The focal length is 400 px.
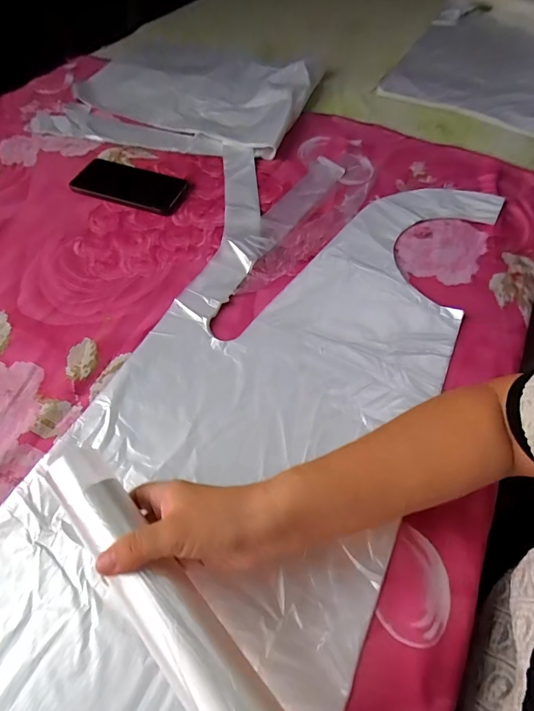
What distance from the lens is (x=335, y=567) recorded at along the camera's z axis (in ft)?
1.04

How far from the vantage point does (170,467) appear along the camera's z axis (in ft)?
1.17

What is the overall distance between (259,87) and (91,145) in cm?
29.6

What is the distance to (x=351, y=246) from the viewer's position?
511 millimetres

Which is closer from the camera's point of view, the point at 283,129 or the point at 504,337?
the point at 504,337

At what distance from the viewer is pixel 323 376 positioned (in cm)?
41.0

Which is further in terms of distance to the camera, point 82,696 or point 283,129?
point 283,129

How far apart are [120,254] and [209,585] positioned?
39.7 cm

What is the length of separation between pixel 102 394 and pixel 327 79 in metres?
0.69

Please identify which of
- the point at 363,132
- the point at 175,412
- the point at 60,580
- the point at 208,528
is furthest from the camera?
the point at 363,132

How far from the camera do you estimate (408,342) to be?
440 mm

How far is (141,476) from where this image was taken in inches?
13.87

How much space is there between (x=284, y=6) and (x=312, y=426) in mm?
1054

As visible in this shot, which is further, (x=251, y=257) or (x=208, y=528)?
(x=251, y=257)

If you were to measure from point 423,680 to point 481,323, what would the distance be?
35.0cm

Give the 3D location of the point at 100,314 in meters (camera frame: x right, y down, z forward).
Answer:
(-0.191, -0.047, 0.455)

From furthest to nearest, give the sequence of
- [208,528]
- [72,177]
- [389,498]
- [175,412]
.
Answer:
[72,177] → [175,412] → [389,498] → [208,528]

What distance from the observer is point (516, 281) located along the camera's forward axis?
49.4cm

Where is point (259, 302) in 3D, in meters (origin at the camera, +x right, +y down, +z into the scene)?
(-0.009, -0.063, 0.469)

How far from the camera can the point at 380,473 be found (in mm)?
277

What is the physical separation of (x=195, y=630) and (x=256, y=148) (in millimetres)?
618

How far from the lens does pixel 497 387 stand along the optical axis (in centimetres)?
30.1

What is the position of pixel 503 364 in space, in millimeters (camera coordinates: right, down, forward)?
(257, 10, 432)
